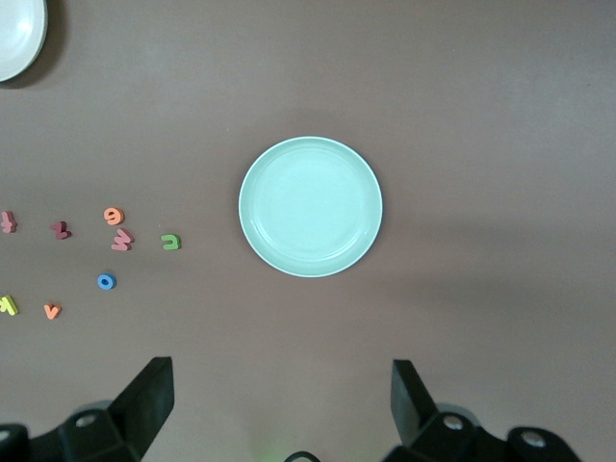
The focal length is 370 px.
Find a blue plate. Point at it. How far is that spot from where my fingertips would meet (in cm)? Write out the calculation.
Where the fingertips would meet: at (285, 368), depth ≈ 16.4 cm
Blue plate: at (311, 201), depth ≈ 53.3 cm
Forward = object depth - fingertip depth = 53.3 - 16.4 = 36.9 cm
Right of the fingertips ≈ 1.2 cm
Down from the fingertips ≈ -10.4 cm
Total distance = sqrt(forward^2 + right^2 + down^2) = sqrt(36.9^2 + 1.2^2 + (-10.4)^2) = 38.4 cm
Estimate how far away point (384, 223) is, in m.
0.54
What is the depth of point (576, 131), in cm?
49.2
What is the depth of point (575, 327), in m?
0.56
